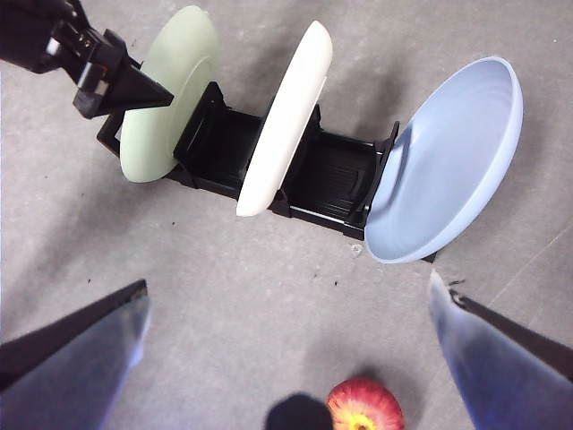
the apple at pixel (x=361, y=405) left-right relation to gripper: right
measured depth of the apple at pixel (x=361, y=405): 70 millimetres
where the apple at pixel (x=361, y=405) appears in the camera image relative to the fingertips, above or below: below
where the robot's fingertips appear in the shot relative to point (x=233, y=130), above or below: below
